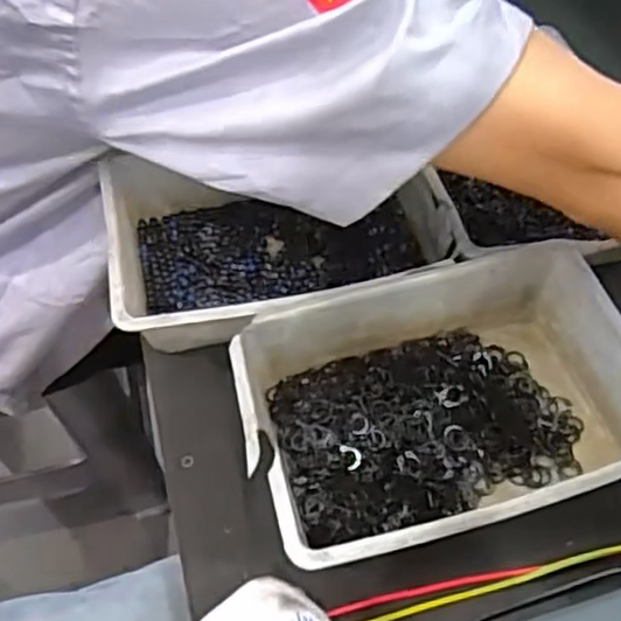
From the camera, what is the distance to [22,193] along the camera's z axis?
1.682ft

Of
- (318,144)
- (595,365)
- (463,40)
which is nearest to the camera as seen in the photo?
(463,40)

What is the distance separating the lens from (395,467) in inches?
15.89

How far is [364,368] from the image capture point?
449 mm

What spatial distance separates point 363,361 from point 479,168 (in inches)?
5.42

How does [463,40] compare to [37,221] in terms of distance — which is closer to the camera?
[463,40]

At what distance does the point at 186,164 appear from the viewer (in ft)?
1.36

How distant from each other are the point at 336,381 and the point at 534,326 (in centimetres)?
12.9

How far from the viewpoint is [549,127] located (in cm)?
34.4

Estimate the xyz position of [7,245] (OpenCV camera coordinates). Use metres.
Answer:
(-0.231, -0.049, 0.583)

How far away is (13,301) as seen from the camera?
61.2 cm

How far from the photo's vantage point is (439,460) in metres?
0.41

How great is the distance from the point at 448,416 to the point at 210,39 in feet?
0.76

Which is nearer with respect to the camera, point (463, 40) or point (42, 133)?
point (463, 40)

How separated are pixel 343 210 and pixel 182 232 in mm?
146

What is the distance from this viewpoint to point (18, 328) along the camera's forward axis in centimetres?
60.2

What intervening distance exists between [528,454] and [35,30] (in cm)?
33.6

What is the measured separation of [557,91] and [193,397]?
0.25m

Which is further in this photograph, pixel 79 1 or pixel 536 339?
pixel 536 339

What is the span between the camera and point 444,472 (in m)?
0.40

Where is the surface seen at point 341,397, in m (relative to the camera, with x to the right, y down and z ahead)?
(0.018, 0.050, 0.434)

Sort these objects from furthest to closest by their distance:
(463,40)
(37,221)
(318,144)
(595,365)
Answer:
(37,221) → (595,365) → (318,144) → (463,40)

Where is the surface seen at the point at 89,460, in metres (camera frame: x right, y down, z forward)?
(-0.304, 0.206, 1.048)
